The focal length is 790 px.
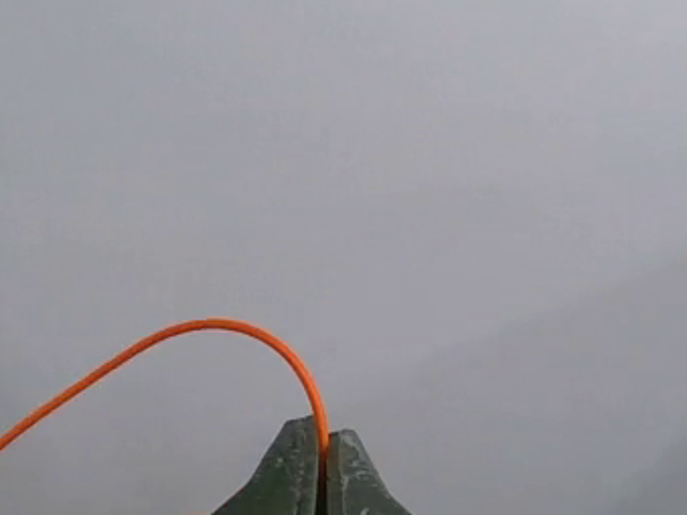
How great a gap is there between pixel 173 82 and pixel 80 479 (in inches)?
12.99

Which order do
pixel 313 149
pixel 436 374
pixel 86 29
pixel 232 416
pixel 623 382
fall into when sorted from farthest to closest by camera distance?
pixel 623 382 → pixel 436 374 → pixel 232 416 → pixel 313 149 → pixel 86 29

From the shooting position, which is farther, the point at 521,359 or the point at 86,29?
the point at 521,359

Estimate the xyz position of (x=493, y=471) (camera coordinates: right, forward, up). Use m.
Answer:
(0.148, 0.762, -0.211)

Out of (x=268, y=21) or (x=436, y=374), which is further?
(x=436, y=374)

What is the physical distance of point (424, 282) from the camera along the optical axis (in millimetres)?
676

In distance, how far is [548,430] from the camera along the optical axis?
0.763m

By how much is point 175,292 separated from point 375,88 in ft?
0.719

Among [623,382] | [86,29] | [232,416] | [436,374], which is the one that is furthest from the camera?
[623,382]

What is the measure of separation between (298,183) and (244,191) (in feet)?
0.140

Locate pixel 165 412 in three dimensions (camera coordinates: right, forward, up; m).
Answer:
(-0.148, 0.644, -0.128)

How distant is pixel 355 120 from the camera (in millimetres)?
615

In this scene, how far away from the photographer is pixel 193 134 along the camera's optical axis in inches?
22.99

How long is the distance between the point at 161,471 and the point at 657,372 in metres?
0.489

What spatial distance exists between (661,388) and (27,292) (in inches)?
23.68

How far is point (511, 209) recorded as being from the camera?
676 millimetres

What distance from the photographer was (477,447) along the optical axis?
74.5 cm

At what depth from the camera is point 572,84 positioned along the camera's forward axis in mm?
656

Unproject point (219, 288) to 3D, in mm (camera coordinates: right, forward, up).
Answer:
(-98, 625, -26)

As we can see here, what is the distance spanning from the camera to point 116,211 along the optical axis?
0.585 metres

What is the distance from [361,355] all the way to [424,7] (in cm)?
28.2

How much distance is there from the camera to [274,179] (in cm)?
61.1

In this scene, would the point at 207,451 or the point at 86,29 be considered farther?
the point at 207,451
